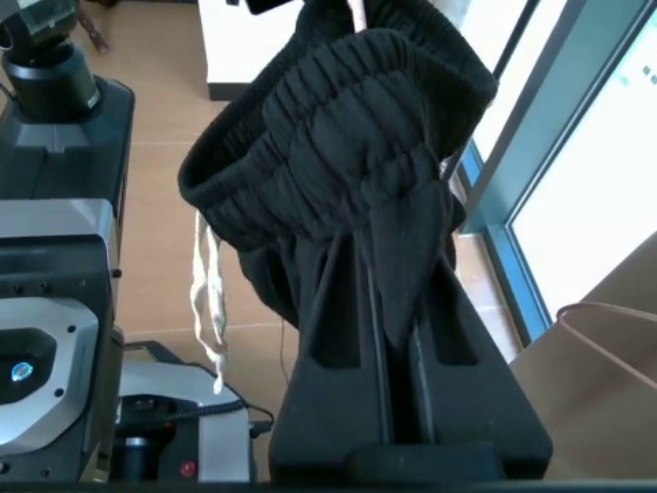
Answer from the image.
### quick q: pixel (615, 54) under 140 cm from the cam? Return a boolean.
true

### If I'm looking through this camera, how far away is pixel (192, 349)? A rough figure will do.
roughly 128 cm

### Please determine how far apart pixel (556, 143) and pixel (71, 433) are. A rough figure will do.
roughly 139 cm

### Using depth, how far is pixel (192, 349) from pixel (71, 273)? A rough figure will do.
roughly 86 cm

### I need to know: is pixel (624, 233) nearer the camera than pixel (71, 433) is? Return a boolean.
false

